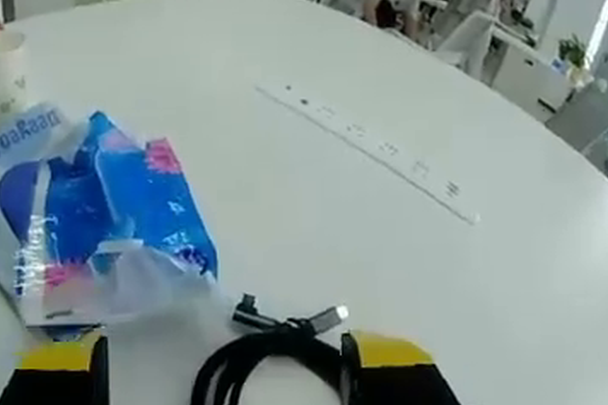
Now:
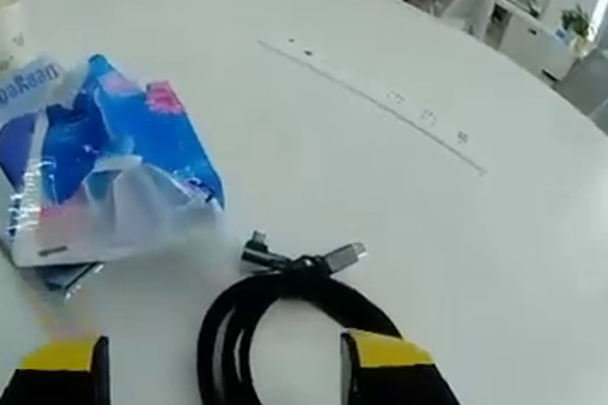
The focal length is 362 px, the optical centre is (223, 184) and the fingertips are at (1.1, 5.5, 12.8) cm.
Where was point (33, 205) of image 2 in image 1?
[37, 264]
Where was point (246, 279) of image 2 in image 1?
[237, 339]
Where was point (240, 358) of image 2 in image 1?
out of view
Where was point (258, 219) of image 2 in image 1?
[249, 279]
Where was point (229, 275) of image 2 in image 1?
[221, 335]
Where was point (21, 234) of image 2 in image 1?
[28, 293]
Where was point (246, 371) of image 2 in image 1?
out of view
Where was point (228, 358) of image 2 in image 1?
out of view
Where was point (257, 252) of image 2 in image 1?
[247, 314]
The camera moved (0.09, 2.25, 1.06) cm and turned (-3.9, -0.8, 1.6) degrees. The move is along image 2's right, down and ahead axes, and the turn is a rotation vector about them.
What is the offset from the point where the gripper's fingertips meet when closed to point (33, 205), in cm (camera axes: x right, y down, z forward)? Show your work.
Match in image 1: (37, 264)
Lens distortion: too large to triangulate
Estimated depth ≈ 16.1 cm
Right of the camera ≈ -9.4 cm
Down from the camera ≈ 1.0 cm
Offset = (right, down, depth) - fingertips = (-9.4, 1.0, 16.1) - (1.1, 5.5, 12.8) = (-10.5, -4.5, 3.3) cm
Between the fingers? no
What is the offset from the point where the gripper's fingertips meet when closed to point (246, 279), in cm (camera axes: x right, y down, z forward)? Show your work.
Match in image 1: (237, 339)
Lens distortion: too large to triangulate
Estimated depth ≈ 17.1 cm
Right of the camera = (x - centre x) · depth / focal length = (246 - 223) · 17.1 / 362 = 1.1 cm
Down from the camera = (y - centre y) · depth / focal length = (279 - 184) · 17.1 / 362 = 4.5 cm
Offset = (right, down, depth) - fingertips = (1.1, 4.5, 17.1) - (1.1, 5.5, 12.8) = (0.0, -1.0, 4.3) cm
Between the fingers? no
